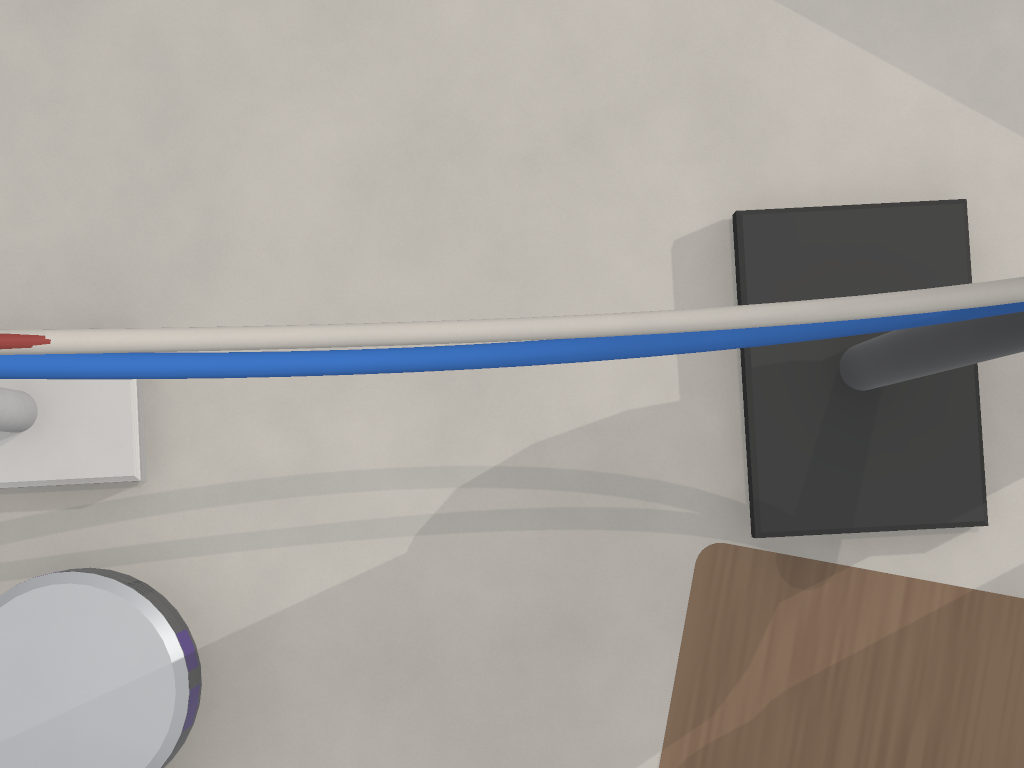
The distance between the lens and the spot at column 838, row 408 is 65.6 centimeters.
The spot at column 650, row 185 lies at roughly 67.5 centimeters from the camera.
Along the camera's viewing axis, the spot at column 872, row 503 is 65.4 centimeters out.
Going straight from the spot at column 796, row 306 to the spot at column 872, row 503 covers 26.8 centimeters.
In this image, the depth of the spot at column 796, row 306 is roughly 40.2 centimeters.
